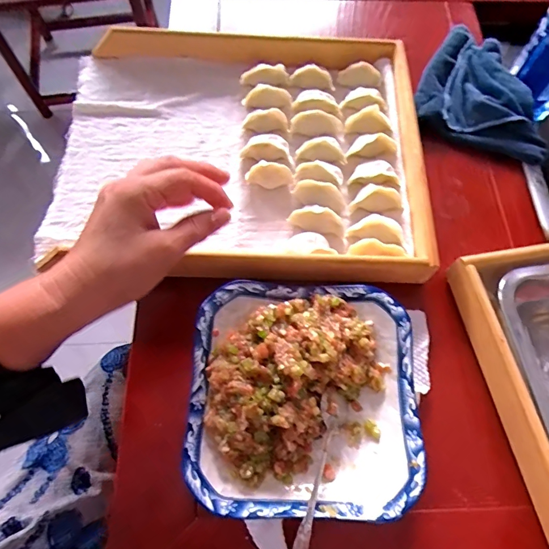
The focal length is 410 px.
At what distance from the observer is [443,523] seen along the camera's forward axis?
1.079 feet

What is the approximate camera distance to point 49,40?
1.771 m

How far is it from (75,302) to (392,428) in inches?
10.18

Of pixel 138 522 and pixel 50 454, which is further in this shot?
pixel 50 454

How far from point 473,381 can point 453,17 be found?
0.514 meters

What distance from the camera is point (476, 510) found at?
334mm

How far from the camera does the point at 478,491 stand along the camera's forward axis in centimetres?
34.1

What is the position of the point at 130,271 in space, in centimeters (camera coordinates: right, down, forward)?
(-9.1, -0.2, 26.0)

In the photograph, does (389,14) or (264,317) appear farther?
(389,14)

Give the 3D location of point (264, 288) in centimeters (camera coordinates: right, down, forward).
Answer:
(-0.9, 1.3, 37.7)

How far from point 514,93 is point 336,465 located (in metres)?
0.450

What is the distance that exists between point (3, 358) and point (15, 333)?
21mm

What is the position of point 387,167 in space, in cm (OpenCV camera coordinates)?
(12.1, -11.5, 44.6)

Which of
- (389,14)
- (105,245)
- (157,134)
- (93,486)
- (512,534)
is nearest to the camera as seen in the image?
(105,245)

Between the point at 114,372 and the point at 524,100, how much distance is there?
0.568 m

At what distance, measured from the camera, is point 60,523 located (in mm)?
412

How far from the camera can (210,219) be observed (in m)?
0.306

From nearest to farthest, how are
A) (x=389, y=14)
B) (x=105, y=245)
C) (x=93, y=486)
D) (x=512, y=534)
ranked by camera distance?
(x=105, y=245) < (x=512, y=534) < (x=93, y=486) < (x=389, y=14)

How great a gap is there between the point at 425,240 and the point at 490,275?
0.212 feet

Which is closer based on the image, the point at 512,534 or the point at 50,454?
the point at 512,534

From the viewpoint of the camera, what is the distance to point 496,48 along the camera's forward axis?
51.3 centimetres

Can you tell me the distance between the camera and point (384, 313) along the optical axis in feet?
1.206

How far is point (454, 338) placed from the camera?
39.5 centimetres
